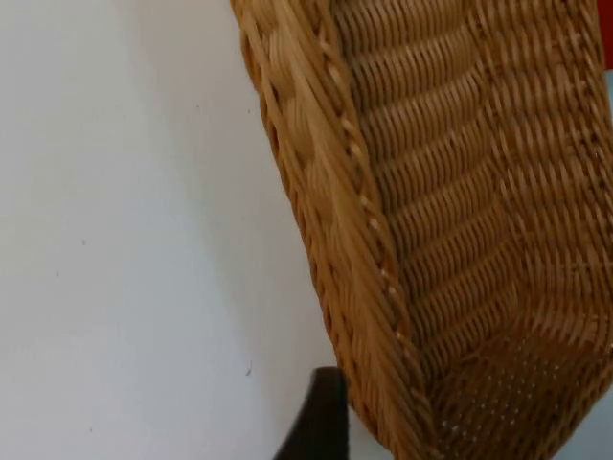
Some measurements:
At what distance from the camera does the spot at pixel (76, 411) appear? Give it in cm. About 20.0 centimeters.
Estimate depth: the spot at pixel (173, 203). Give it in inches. About 8.8 inches.
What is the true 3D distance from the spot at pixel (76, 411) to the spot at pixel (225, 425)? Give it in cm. About 6.1 centimeters.
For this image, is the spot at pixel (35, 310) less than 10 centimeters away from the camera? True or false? False.
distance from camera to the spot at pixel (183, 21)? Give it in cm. About 22.6 centimeters.
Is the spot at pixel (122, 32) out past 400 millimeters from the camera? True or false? False.
